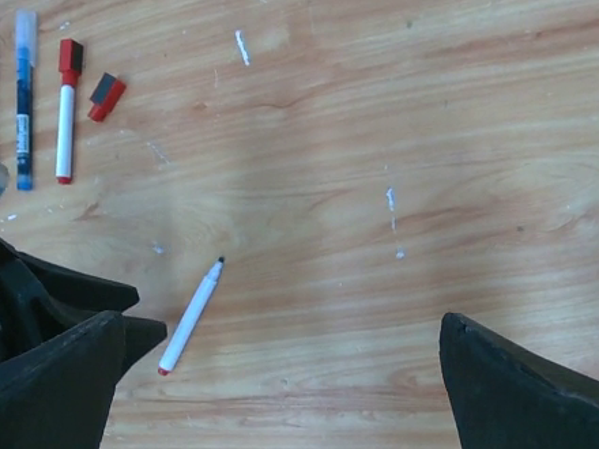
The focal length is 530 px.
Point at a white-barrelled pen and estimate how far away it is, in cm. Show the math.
Pixel: (189, 319)
Endpoints: (161, 374), (222, 257)
Apparent size = sqrt((222 - 161)**2 + (374 - 257)**2) = 132 px
Real size ~ 8.6 cm
Depth = focal length * real size / apparent size = 530 * 8.6 / 132 = 34.5 cm
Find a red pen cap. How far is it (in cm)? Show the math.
Pixel: (68, 48)
Endpoints: (70, 40), (70, 85)
Apparent size = 85 - 40 = 45 px
Real size ~ 3.2 cm
Depth = focal length * real size / apparent size = 530 * 3.2 / 45 = 37.7 cm
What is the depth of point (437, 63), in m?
0.303
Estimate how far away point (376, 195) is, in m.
0.310
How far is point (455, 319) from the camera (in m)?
0.141
